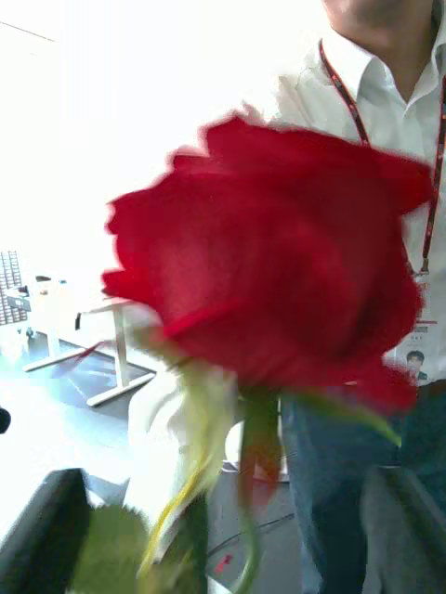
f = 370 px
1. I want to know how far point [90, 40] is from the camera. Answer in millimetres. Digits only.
2733
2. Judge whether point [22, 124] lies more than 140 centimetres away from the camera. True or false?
true
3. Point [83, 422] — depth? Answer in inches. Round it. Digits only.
94
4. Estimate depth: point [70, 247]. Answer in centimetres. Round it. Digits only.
347
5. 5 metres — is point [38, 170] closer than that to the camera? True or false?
true
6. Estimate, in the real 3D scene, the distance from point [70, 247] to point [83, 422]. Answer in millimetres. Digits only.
1774
